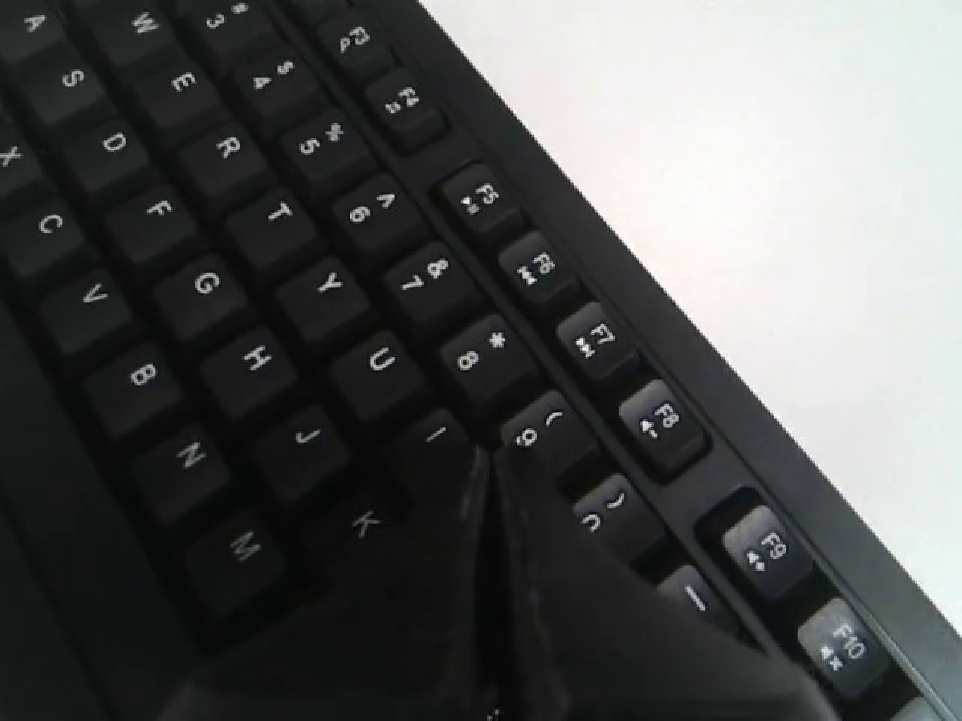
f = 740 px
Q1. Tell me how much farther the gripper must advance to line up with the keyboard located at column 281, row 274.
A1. 4.1 centimeters

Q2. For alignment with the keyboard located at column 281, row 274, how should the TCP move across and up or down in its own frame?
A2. 4.0 centimeters to the left, 3.2 centimeters up

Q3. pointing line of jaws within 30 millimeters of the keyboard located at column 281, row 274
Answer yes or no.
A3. no

